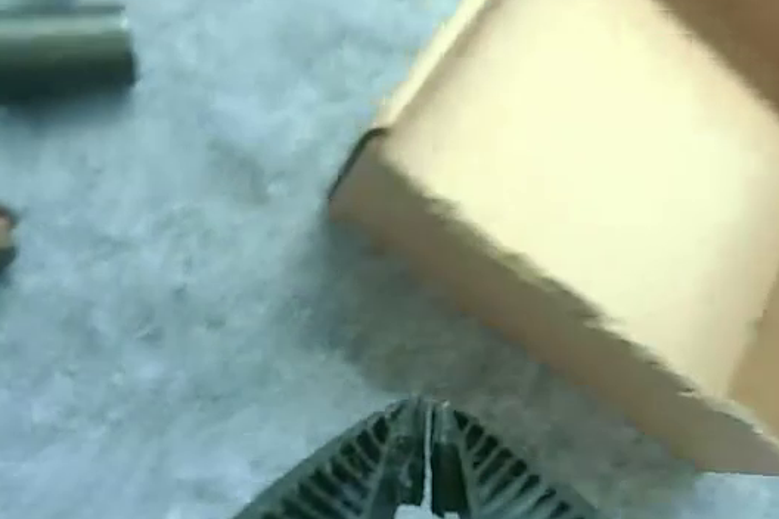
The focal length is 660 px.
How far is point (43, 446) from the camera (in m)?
0.147
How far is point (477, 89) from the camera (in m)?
0.203
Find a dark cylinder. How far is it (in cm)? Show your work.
Location: (40, 50)
Edges: (56, 9), (61, 94)
Size in the image = sqrt((61 - 56)^2 + (94 - 9)^2) = 85 px
True size: about 1.8 cm
Distance = focal length * true size / size in the image = 660 * 1.8 / 85 = 14.0 cm
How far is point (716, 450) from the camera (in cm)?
19.4
